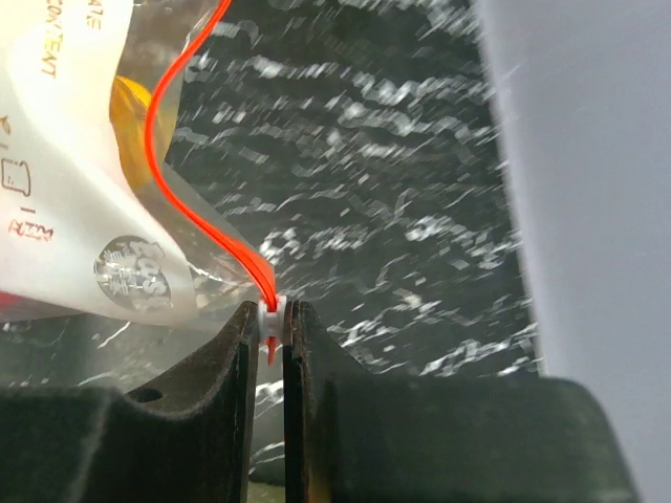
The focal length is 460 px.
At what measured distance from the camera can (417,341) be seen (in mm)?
524

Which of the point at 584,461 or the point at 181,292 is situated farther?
the point at 181,292

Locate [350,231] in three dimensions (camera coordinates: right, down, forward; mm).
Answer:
(15, -22, 496)

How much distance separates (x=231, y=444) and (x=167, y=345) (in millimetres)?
324

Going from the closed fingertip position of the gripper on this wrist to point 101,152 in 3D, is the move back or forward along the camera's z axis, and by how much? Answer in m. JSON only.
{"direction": "back", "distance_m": 0.020}

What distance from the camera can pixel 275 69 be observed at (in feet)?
1.554

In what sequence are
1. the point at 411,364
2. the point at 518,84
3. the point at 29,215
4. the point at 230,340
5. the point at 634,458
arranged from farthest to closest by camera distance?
1. the point at 518,84
2. the point at 634,458
3. the point at 411,364
4. the point at 29,215
5. the point at 230,340

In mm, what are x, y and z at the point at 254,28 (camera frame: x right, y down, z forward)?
(-85, -232, 467)

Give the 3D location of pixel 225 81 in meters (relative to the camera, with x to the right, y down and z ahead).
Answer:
(-0.108, -0.167, 0.440)

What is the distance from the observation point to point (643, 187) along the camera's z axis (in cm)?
55.4

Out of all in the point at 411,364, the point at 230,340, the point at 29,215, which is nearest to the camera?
the point at 230,340

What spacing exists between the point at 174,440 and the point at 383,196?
495mm

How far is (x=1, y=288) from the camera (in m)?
0.124

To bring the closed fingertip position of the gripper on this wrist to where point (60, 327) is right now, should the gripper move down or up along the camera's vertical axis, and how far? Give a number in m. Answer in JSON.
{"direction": "down", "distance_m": 0.039}

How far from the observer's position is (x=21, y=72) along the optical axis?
114 millimetres

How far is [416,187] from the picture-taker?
0.561 m

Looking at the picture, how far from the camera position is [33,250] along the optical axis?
12.4 centimetres

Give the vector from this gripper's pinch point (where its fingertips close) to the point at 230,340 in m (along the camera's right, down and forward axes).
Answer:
(-0.004, 0.002, -0.046)

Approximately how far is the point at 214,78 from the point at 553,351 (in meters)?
0.555

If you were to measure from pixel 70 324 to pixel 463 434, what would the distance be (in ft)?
1.220

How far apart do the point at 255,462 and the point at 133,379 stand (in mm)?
132

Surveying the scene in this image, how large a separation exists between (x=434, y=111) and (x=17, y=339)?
20.55 inches

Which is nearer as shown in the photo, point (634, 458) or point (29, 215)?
point (29, 215)

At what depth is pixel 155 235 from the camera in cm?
13.4

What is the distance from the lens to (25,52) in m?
0.115

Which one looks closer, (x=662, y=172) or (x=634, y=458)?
(x=662, y=172)

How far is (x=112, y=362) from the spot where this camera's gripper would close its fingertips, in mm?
262
